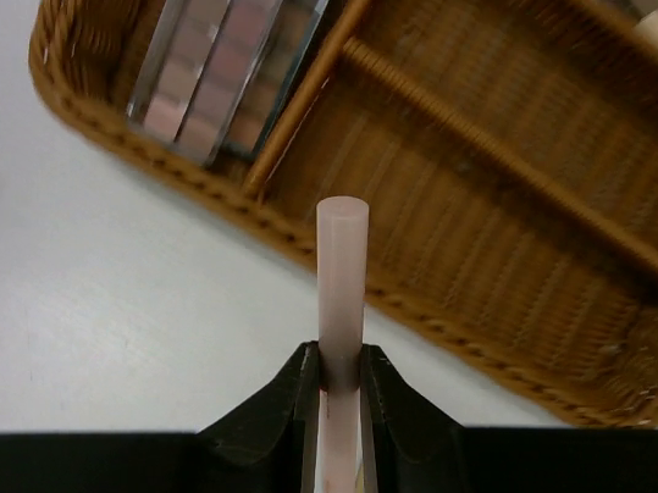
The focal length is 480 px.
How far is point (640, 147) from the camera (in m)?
0.305
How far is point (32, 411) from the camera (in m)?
0.313
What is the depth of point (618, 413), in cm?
28.1
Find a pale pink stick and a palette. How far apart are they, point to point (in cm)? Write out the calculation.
Pale pink stick: pixel (341, 215), depth ≈ 11.8 cm
Palette: pixel (205, 50), depth ≈ 25.6 cm
Gap in the image plane ≈ 13.0 cm
Depth gap = 25.6 − 11.8 = 13.8 cm
Total distance = √(gap in the image plane² + depth gap²) = √(13.0² + 13.8²) = 19.0 cm
